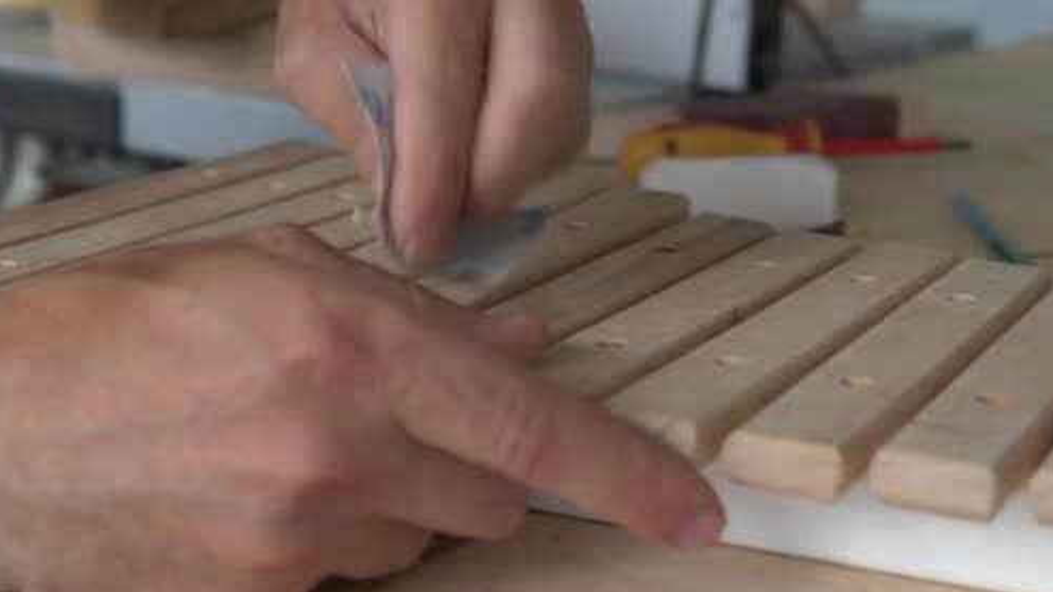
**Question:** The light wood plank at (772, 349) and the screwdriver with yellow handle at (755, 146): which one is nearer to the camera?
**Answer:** The light wood plank.

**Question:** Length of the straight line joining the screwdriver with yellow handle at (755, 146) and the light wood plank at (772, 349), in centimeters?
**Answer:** 34cm.

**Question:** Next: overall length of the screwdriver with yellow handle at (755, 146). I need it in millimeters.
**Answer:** 162mm.

